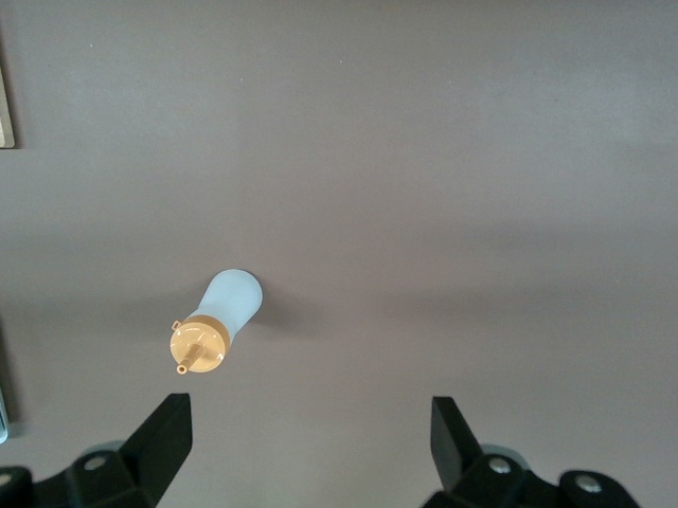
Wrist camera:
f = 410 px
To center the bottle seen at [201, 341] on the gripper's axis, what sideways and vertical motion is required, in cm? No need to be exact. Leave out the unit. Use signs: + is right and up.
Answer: (-12, -5)
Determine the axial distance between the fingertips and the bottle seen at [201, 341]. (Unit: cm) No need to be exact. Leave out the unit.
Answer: 22
